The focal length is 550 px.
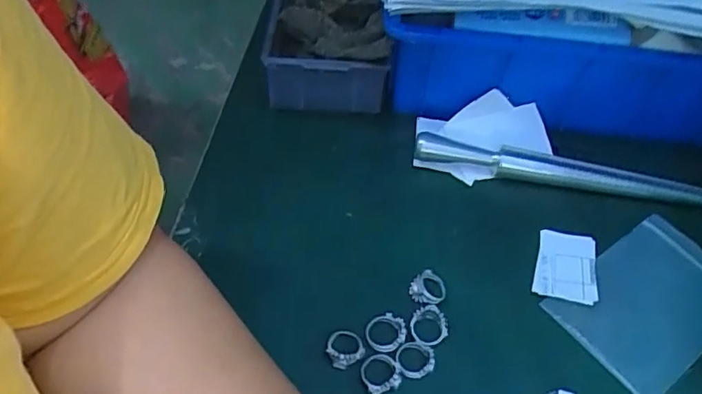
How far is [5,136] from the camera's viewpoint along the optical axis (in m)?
0.167

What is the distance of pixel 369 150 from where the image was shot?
0.437m

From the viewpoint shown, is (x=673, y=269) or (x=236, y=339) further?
(x=673, y=269)

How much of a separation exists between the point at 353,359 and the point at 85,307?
14.4 centimetres

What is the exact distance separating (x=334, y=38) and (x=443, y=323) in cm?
23.6

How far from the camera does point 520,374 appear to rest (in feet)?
1.034

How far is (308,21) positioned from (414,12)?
115 mm

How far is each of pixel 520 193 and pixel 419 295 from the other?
0.118 meters

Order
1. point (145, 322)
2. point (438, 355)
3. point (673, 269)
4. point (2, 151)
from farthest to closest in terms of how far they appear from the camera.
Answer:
point (673, 269) → point (438, 355) → point (145, 322) → point (2, 151)

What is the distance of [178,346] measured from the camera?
0.824 ft

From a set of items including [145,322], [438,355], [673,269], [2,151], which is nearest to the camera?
[2,151]

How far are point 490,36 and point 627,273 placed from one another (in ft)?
0.595

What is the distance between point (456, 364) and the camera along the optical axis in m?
0.321

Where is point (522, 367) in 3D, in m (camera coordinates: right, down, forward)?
(0.099, 0.098, 0.318)

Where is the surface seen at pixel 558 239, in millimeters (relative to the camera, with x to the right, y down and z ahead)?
(141, 29, 373)

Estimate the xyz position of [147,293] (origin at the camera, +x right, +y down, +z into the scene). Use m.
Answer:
(-0.099, 0.047, 0.268)

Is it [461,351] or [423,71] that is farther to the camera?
[423,71]

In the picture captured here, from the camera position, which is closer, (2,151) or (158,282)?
(2,151)

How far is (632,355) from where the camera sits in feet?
1.059

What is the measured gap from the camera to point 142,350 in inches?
9.66

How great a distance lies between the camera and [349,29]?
0.422 m

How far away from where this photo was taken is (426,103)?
422 mm

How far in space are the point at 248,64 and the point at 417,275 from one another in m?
0.204
